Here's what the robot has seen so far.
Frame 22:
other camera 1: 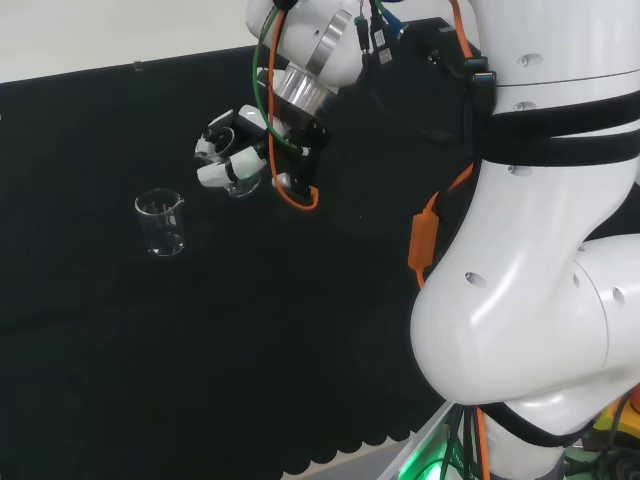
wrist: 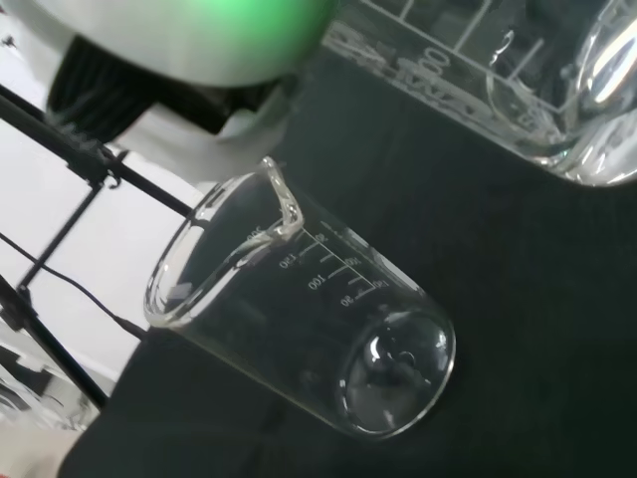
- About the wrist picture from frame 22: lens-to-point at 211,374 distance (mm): 363
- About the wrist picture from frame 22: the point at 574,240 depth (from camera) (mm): 220
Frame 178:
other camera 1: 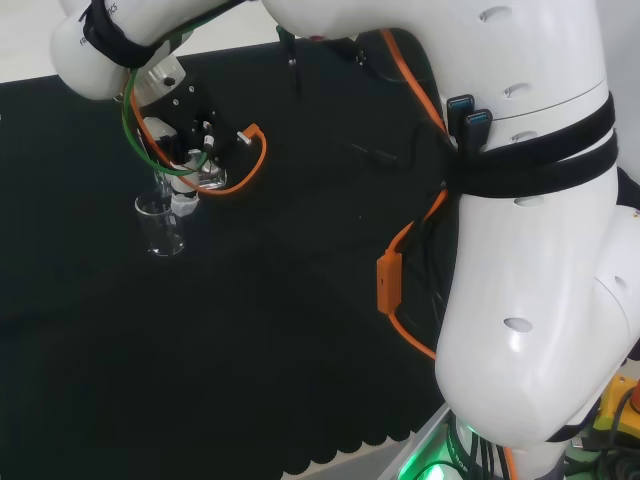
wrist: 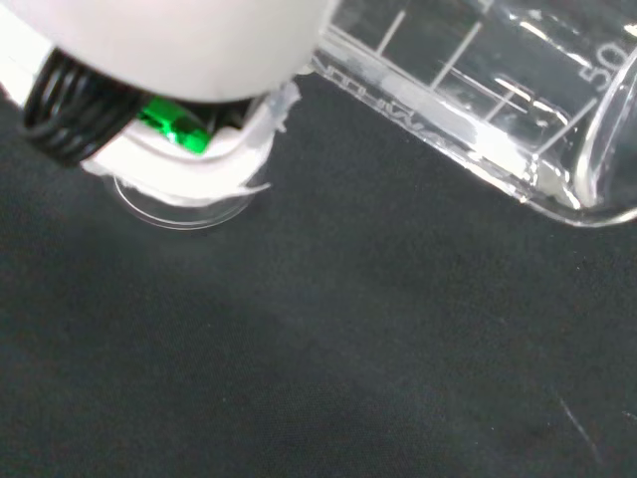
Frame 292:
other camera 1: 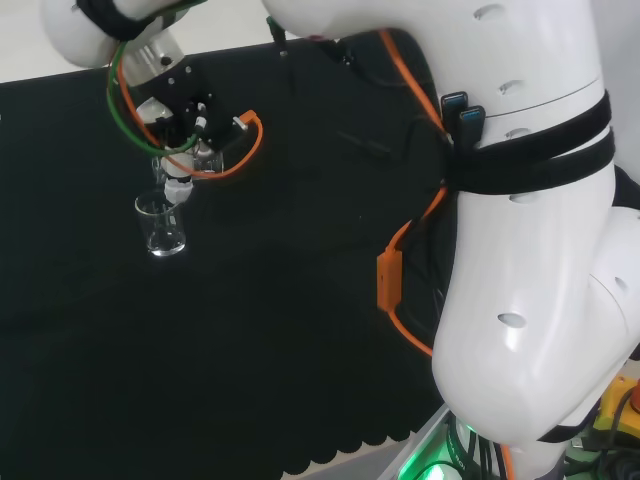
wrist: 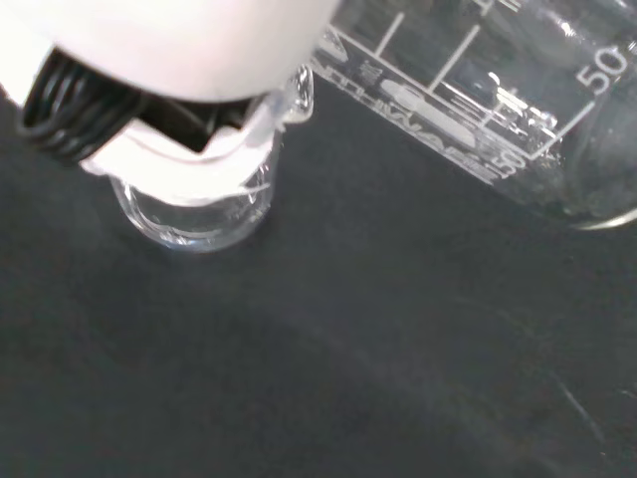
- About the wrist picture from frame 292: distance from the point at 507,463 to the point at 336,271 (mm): 100
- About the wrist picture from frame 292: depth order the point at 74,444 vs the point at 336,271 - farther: point at 336,271
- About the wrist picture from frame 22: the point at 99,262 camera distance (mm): 1293
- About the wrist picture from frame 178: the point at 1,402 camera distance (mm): 193
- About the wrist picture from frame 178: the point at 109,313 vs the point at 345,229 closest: point at 109,313
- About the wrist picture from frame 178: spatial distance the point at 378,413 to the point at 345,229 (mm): 73
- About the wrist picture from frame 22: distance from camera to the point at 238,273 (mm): 182
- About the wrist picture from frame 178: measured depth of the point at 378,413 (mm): 217
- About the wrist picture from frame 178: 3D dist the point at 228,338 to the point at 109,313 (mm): 42
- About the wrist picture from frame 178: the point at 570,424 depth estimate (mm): 232
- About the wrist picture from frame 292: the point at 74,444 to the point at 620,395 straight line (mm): 215
